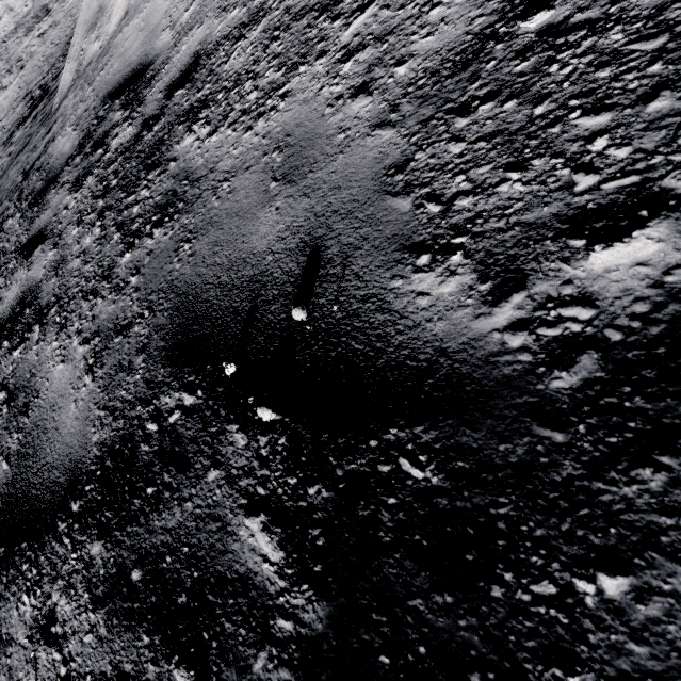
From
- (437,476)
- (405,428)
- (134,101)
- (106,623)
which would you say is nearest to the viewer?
(437,476)

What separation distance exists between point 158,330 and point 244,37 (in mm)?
2034

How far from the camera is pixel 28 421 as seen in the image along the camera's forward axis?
201 centimetres

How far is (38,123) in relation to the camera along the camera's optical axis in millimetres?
12054

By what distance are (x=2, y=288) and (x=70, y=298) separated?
2021 millimetres

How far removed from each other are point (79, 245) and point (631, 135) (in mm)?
3295

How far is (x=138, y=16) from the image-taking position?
13.6 feet

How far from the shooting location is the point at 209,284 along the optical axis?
1.51 meters

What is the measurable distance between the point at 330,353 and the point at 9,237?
5.45 metres

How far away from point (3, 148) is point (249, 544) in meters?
30.7

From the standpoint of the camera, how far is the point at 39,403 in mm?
2010

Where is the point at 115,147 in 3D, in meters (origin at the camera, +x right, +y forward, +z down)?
(-2.01, 3.06, -1.73)

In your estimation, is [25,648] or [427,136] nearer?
[427,136]

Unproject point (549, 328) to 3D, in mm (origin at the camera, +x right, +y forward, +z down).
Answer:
(457, 745, -26)

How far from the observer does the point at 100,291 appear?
6.95 feet

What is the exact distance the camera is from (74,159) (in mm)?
3780

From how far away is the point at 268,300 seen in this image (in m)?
1.27

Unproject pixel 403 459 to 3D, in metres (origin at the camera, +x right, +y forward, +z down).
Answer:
(0.15, 0.81, 0.28)

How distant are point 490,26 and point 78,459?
2.38 metres

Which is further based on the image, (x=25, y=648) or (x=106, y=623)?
(x=25, y=648)

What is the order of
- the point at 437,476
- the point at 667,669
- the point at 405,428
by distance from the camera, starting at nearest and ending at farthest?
the point at 667,669
the point at 437,476
the point at 405,428

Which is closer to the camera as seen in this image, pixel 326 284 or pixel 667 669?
pixel 667 669

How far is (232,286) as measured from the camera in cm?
141
